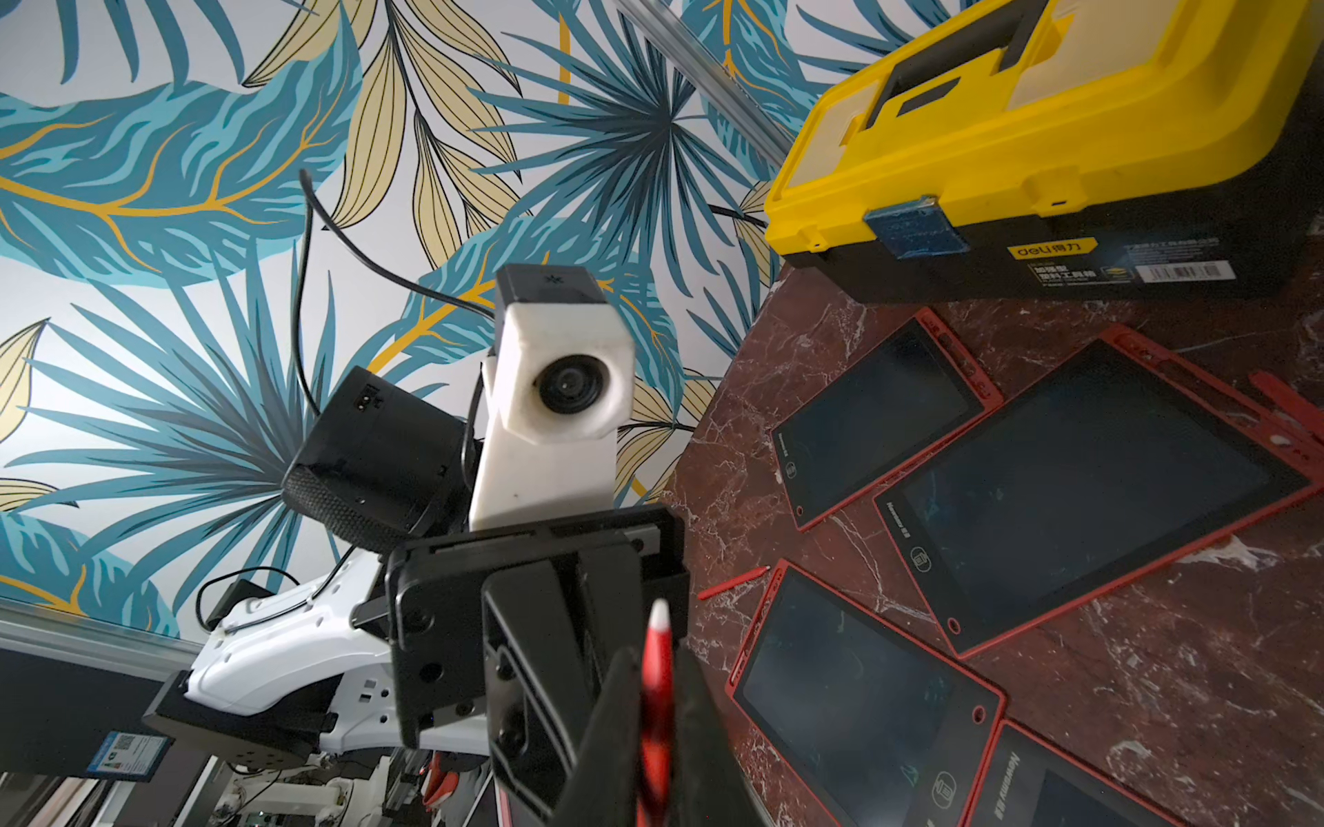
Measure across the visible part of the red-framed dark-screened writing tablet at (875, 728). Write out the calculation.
Actual size ≈ 21.9 cm
Endpoints: (741, 648), (973, 788)
Size in pixels = √((973 − 741)² + (788 − 648)²) = 271 px
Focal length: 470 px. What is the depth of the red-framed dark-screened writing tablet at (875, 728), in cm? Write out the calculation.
Depth = focal length × actual size / size in pixels = 470 × 21.9 / 271 = 38.0 cm
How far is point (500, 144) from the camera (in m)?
0.625
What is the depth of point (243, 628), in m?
0.330
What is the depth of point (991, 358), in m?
0.417
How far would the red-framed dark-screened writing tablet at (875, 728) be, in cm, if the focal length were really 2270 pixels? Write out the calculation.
Depth = focal length × actual size / size in pixels = 2270 × 21.9 / 271 = 183.4 cm
